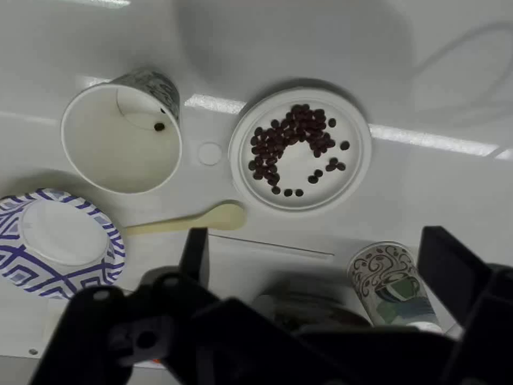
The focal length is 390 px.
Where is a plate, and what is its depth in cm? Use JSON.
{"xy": [363, 150], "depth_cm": 41.7}
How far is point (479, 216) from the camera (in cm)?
46.8
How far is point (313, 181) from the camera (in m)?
0.44
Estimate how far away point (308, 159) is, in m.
0.43
